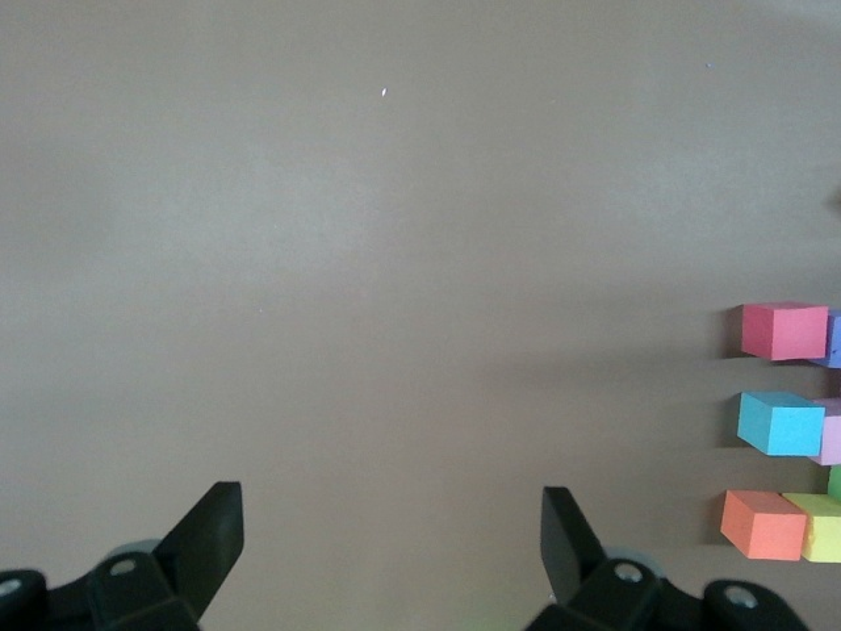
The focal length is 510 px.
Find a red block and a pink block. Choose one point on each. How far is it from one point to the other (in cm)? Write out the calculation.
Red block: pixel (764, 525), depth: about 60.3 cm
Pink block: pixel (778, 329), depth: about 56.8 cm
Gap across the image: about 23.5 cm
Depth gap = 60.3 - 56.8 = 3.5 cm
Distance = sqrt(gap across the image^2 + depth gap^2) = sqrt(23.5^2 + 3.5^2) = 23.8 cm
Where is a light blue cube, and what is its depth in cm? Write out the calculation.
Location: (781, 423)
Edges: (778, 456), (784, 391)
Apparent span = sqrt((784 - 778)^2 + (456 - 391)^2) = 65 px
Real span: about 8.1 cm
Depth = focal length * real span / apparent span = 510 * 8.1 / 65 = 63.6 cm
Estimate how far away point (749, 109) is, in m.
0.591
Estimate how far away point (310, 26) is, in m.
0.595
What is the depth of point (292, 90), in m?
0.605
